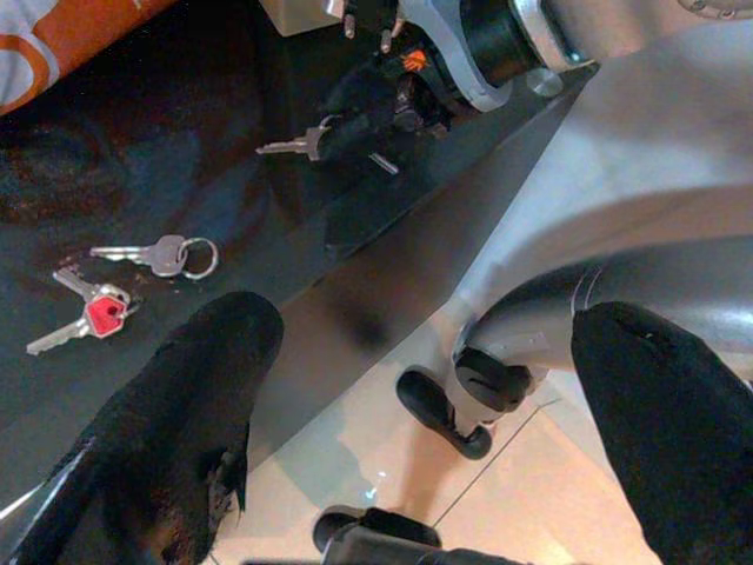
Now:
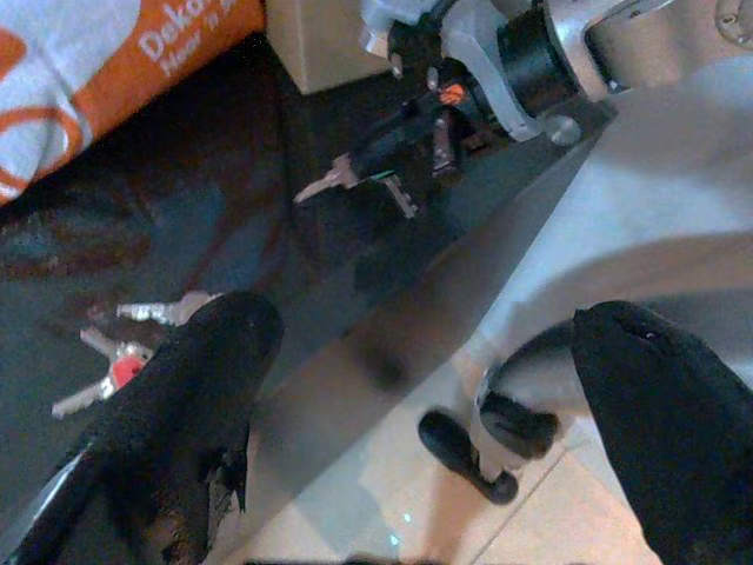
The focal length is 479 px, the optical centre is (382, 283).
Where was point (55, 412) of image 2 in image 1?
[30, 350]
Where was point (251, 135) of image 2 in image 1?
[227, 80]
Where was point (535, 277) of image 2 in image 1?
[513, 237]
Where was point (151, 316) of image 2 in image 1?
[126, 257]
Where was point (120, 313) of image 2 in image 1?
[94, 254]
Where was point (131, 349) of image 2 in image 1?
[106, 289]
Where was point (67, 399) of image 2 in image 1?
[42, 338]
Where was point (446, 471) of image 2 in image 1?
[422, 428]
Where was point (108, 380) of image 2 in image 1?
[84, 321]
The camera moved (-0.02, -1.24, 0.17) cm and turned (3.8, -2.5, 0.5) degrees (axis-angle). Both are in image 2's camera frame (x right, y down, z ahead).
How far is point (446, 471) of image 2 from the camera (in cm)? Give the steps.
Match in image 1: (422, 428)
Lens distortion: small
Corrected for the turn = (422, 428) rotated by (-3.8, 2.5, -0.5) degrees = (446, 464)
Parallax in y = 464 - 471 = -7 px, too small to triangulate
Depth by eye ≈ 77.8 cm
